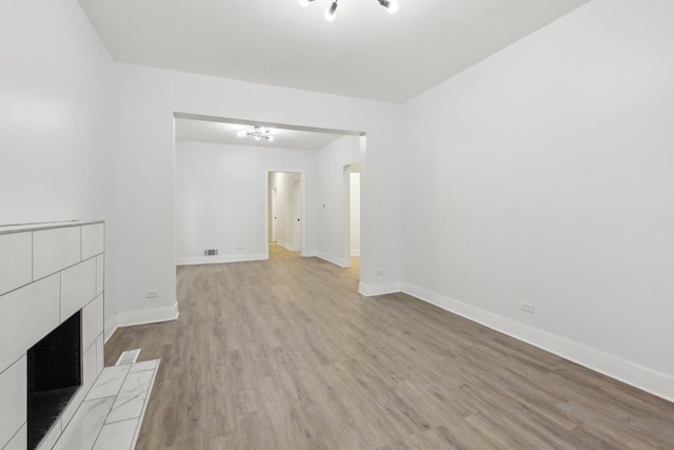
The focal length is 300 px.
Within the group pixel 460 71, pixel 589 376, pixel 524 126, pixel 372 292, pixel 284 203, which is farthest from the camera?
pixel 284 203

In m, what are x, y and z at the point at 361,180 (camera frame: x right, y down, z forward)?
(0.37, -0.65, 4.35)

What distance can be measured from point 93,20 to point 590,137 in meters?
4.14

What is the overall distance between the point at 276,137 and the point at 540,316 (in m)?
5.52

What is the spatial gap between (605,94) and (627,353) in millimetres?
1895

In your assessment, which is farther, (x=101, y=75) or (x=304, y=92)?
(x=304, y=92)

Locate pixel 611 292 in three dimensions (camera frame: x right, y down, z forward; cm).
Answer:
(204, 50, 219)

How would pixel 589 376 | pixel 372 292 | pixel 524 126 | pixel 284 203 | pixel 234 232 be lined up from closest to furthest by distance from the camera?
pixel 589 376 < pixel 524 126 < pixel 372 292 < pixel 234 232 < pixel 284 203

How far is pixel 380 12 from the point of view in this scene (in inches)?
93.7

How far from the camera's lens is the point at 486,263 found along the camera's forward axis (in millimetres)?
3166

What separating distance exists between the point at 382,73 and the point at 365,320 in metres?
2.84

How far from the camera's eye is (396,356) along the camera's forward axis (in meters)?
2.46

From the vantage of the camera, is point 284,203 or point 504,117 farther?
point 284,203

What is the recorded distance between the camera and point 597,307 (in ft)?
7.44

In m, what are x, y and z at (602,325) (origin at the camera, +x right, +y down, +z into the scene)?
(2.02, 0.76, 2.24)

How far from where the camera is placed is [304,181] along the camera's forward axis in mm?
7789

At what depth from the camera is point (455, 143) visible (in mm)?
3545

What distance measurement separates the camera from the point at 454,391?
6.45 ft

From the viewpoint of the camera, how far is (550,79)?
2539mm

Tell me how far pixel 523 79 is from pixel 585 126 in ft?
2.49

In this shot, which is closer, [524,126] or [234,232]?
[524,126]

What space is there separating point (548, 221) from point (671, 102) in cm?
107

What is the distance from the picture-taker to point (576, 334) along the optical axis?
239 centimetres
